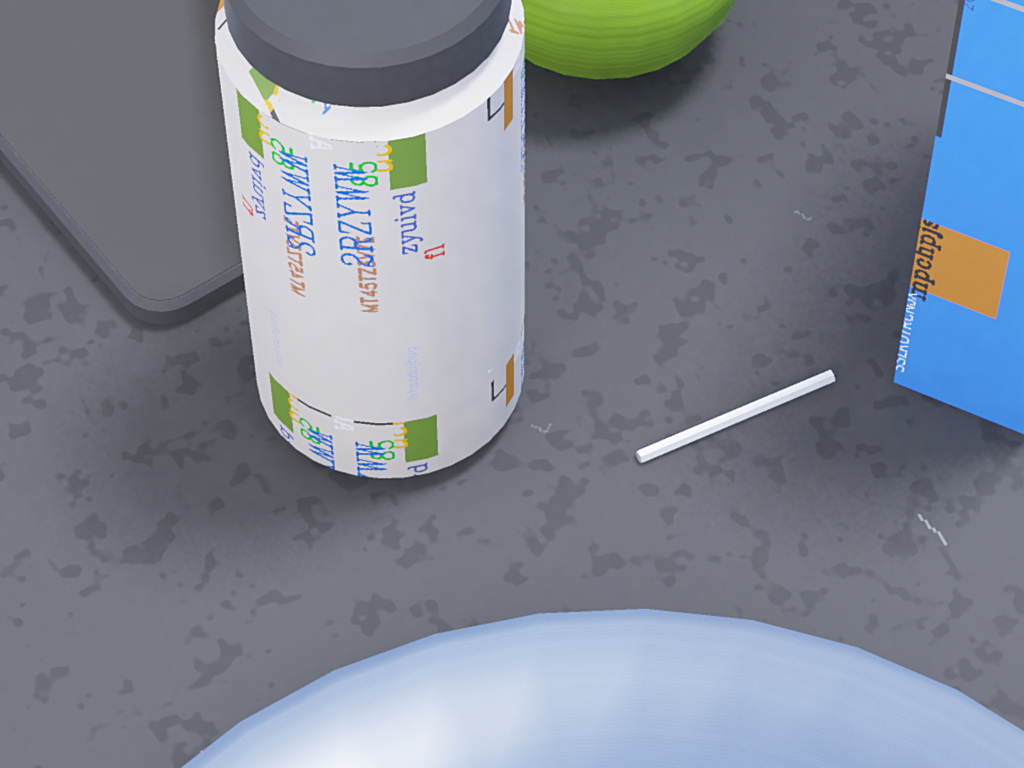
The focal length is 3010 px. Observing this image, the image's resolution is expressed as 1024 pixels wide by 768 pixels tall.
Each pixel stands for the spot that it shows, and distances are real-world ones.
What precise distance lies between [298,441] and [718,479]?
0.305 feet

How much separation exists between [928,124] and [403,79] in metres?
0.21

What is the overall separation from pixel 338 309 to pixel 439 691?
81 mm

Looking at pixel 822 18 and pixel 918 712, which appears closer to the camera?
pixel 918 712

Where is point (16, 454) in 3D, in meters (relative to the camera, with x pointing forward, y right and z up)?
(0.671, -0.110, -0.016)

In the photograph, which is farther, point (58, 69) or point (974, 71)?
point (58, 69)

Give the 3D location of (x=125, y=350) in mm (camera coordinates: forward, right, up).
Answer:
(688, -88, 8)

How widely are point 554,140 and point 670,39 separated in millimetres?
41

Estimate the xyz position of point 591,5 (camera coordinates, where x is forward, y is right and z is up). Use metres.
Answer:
(0.691, 0.018, 0.087)

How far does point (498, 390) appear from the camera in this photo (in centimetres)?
65.5

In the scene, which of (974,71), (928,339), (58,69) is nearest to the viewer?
(974,71)

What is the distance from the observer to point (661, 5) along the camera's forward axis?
69.4cm

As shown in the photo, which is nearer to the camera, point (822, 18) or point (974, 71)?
point (974, 71)

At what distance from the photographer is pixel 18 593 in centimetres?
65.0

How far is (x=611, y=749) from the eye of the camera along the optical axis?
61.4cm

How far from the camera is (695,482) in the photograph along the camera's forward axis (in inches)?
26.22

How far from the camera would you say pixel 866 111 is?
0.73m

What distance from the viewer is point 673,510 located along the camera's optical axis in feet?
2.17

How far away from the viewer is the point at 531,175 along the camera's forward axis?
718 millimetres

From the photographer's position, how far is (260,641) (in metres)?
0.64

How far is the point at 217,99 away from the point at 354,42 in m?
0.17

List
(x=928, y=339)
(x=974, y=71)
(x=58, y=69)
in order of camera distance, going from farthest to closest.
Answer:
(x=58, y=69)
(x=928, y=339)
(x=974, y=71)

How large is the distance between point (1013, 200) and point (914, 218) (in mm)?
95
